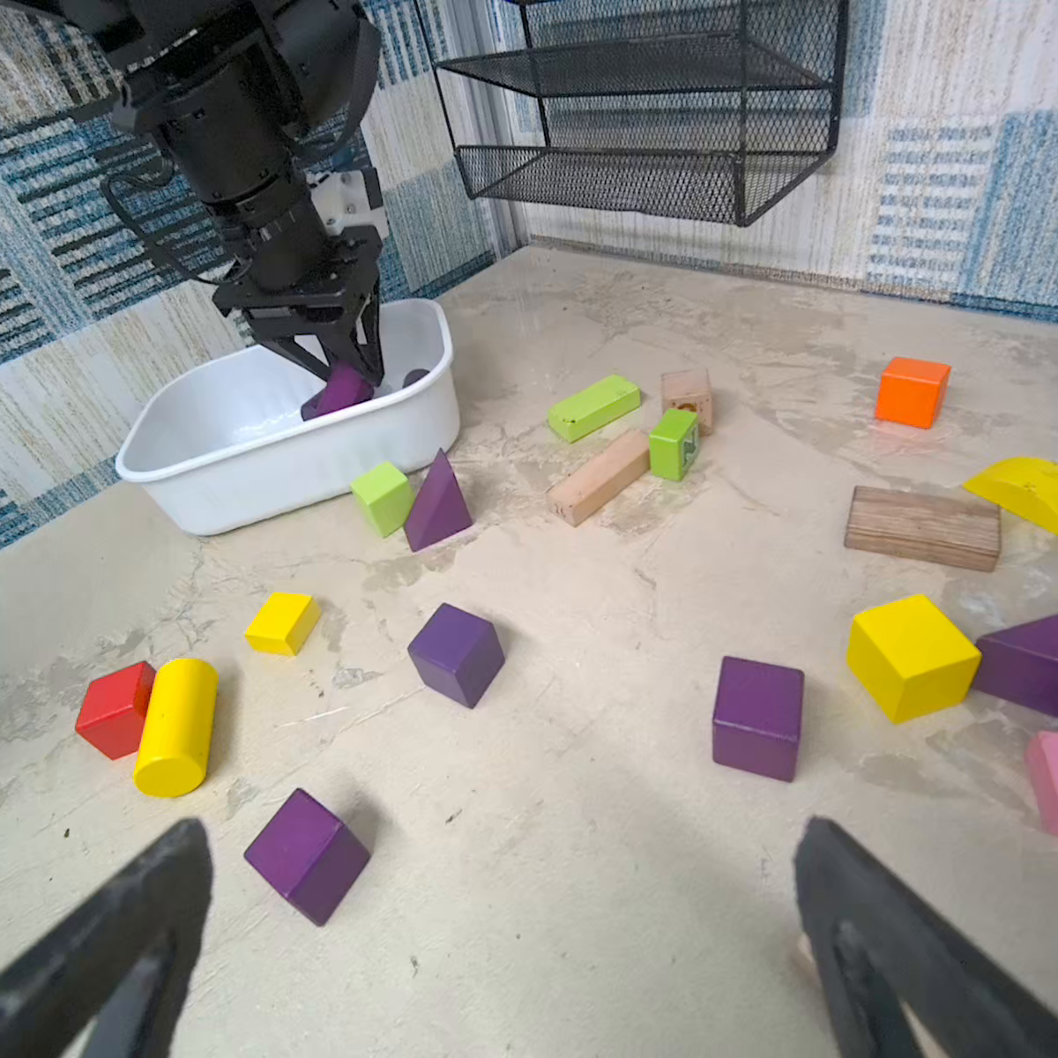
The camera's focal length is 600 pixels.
Edge to edge, how wide is the purple cube at [306, 850]? Measure in centimetres.
Answer: Somewhere near 4.0 centimetres.
From the camera's point of view, is the purple cube at [306, 850] or the white storage bin farther away?
Answer: The white storage bin, by depth.
